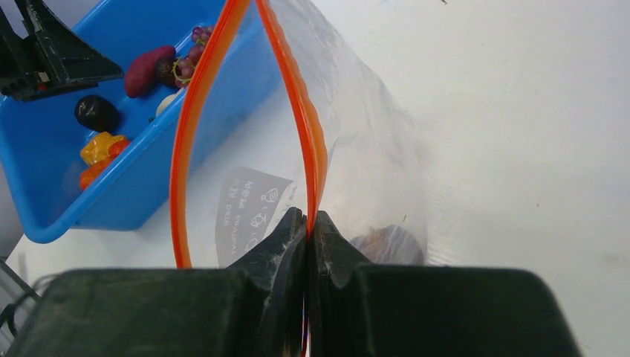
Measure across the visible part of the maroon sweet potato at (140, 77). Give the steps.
Real size ≈ 10.2 cm
Edge pixels: (129, 96), (161, 46)
Size in pixels = √((161 − 129)² + (96 − 46)²) = 59 px
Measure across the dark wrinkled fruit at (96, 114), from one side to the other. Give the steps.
Real size ≈ 5.6 cm
Edge pixels: (90, 128), (105, 99)
Size in pixels = √((105 − 90)² + (128 − 99)²) = 33 px
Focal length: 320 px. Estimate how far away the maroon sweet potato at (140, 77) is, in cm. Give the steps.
Depth = focal length × real size ÷ size in pixels = 320 × 10.2 ÷ 59 = 55.3 cm
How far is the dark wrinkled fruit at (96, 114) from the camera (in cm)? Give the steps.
Depth = focal length × real size ÷ size in pixels = 320 × 5.6 ÷ 33 = 54.3 cm
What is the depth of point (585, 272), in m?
0.288
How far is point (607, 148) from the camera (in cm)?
31.7
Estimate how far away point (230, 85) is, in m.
0.418
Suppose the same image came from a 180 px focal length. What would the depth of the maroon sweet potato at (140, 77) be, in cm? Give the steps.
Depth = focal length × real size ÷ size in pixels = 180 × 10.2 ÷ 59 = 31.1 cm
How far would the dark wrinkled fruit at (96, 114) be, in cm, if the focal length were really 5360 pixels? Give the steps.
Depth = focal length × real size ÷ size in pixels = 5360 × 5.6 ÷ 33 = 909.6 cm
